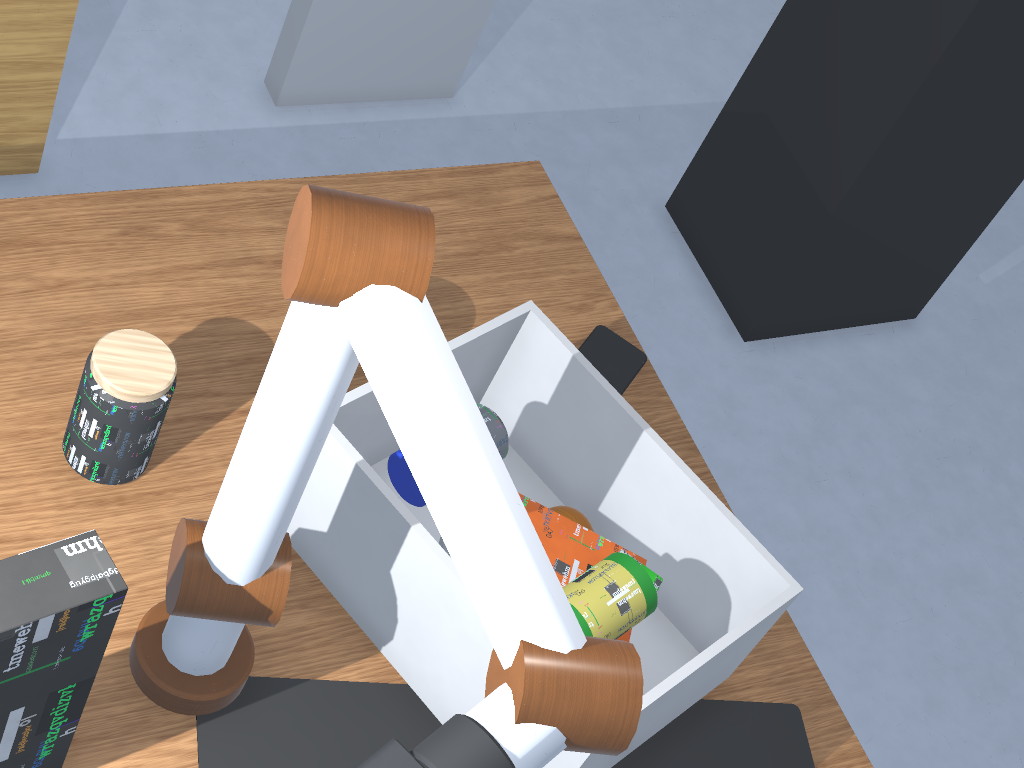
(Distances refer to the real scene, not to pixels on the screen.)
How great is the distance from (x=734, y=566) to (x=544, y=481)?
25.0 cm

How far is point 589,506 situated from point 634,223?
174.9 centimetres

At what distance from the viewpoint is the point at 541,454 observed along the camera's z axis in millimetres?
2001

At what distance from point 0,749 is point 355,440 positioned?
19.03 inches

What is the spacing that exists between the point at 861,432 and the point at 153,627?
206.3cm

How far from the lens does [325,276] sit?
1315mm

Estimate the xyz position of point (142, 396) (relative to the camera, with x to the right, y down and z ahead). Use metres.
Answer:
(-0.335, 0.011, 1.729)

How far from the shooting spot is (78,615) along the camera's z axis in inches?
55.49

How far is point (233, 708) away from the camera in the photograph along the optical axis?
172.4 cm

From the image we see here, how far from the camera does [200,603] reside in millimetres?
1585

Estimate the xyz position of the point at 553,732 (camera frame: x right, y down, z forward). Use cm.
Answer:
(2.9, 24.3, 132.9)

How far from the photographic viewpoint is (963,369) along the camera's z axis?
147.16 inches

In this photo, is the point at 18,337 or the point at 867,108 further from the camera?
the point at 867,108

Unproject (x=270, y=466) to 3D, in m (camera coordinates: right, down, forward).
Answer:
(-0.187, 0.064, 1.477)

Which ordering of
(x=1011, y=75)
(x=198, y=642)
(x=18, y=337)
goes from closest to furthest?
(x=198, y=642), (x=18, y=337), (x=1011, y=75)

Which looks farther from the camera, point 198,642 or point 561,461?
point 561,461

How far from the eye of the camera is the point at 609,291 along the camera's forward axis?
2.24m

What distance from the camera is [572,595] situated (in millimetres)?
1739

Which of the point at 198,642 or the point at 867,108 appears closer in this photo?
the point at 198,642

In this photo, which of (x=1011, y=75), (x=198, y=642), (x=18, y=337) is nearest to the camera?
(x=198, y=642)

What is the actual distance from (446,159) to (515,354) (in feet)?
5.49

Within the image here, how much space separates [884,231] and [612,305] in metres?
1.34

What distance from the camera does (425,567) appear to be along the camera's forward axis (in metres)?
1.71
